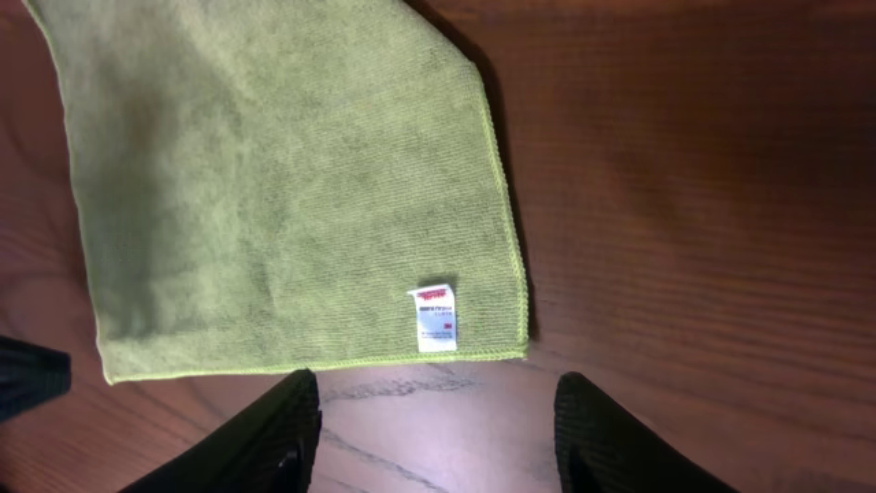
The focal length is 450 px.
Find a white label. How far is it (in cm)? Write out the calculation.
Location: (433, 299)
Edge pixels: (429, 286), (440, 351)
Apparent size = √((440 - 429)² + (351 - 286)²) = 66 px
True size ≈ 3.4 cm
Distance from the camera = focal length · true size / apparent size = 450 · 3.4 / 66 = 23.2 cm
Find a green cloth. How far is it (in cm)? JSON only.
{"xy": [290, 191], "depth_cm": 25.8}
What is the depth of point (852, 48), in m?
0.170
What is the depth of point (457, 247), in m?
0.225
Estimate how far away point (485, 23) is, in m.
0.218
